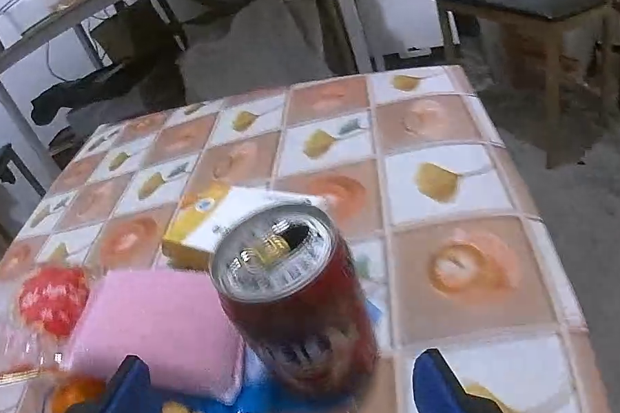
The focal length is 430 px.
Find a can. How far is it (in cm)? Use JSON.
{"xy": [284, 278], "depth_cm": 17.1}
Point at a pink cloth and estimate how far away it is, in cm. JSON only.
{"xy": [166, 319], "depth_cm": 24.6}
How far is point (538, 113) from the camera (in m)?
1.065
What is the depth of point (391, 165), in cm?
34.1
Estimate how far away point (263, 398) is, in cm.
23.0
